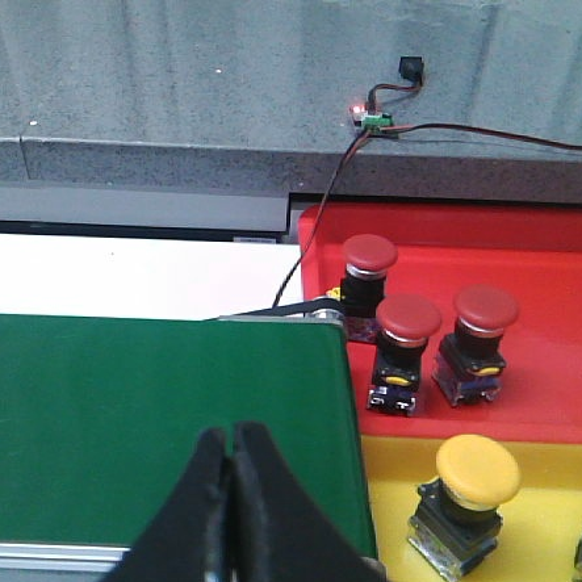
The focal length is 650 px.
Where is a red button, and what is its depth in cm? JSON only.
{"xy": [406, 315], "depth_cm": 38.5}
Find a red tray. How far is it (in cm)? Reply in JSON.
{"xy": [573, 263], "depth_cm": 55.3}
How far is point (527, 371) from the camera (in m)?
0.454
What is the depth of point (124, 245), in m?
0.575
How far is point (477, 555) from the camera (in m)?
0.327
